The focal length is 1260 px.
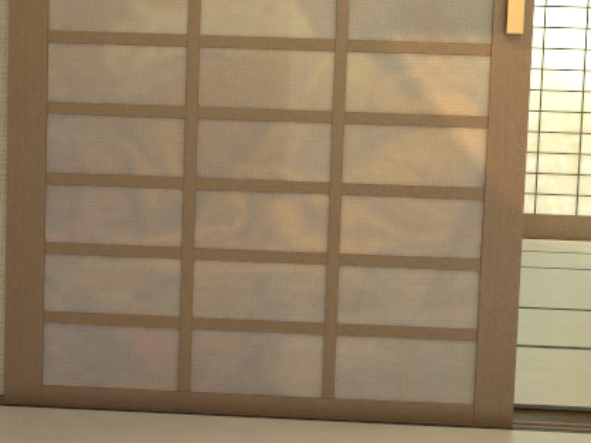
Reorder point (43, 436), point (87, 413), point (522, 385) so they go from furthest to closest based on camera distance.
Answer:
1. point (522, 385)
2. point (87, 413)
3. point (43, 436)

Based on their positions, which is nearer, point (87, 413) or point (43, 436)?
point (43, 436)

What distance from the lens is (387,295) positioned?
10.5 feet

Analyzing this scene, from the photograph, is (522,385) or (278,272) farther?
(522,385)

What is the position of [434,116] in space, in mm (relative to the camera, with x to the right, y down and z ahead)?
(349, -263, 3163)

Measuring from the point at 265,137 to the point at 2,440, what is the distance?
3.24 feet

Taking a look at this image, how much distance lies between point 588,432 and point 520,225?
546 mm

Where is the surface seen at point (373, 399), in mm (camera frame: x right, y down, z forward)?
(201, 460, 3229)

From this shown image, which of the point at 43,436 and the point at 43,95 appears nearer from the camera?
the point at 43,436

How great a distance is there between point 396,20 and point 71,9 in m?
0.82

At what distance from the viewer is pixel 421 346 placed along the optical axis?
321 centimetres

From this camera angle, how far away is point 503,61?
3140 mm

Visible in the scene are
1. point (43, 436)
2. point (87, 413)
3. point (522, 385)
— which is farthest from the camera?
point (522, 385)

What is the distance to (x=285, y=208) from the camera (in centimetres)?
320

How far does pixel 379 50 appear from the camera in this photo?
10.4 feet

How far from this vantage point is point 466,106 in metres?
3.16

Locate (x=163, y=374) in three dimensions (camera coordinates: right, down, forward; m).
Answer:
(-0.34, 0.40, 3.25)

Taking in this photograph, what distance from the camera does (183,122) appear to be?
10.5 feet

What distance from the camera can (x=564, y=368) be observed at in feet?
13.2

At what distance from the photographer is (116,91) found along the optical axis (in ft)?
10.5

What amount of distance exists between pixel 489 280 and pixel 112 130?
103cm

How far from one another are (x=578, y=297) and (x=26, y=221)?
328 centimetres

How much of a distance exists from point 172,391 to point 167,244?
383 mm
